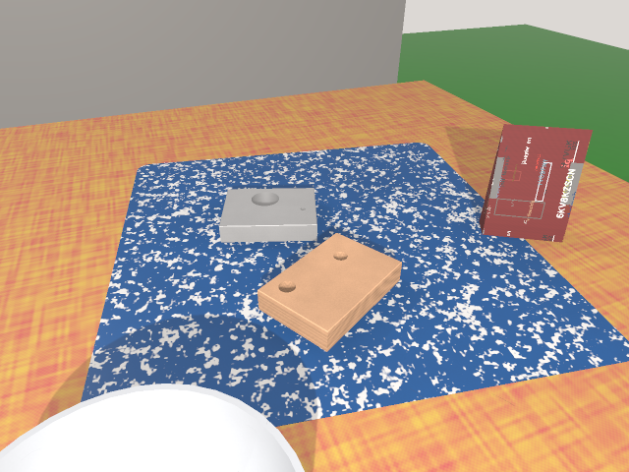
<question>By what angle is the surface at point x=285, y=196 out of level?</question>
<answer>0 degrees</answer>
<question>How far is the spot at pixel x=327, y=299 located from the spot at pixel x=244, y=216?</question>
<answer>115 millimeters</answer>
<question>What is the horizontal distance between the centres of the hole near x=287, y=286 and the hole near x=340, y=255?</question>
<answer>48 millimeters</answer>
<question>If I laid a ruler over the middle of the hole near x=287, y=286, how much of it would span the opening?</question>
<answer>11 millimeters</answer>
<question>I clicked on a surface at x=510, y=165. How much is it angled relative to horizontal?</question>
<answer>77 degrees</answer>
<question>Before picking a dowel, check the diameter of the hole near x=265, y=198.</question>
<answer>23 millimeters</answer>
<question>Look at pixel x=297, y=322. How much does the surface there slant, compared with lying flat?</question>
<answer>90 degrees</answer>
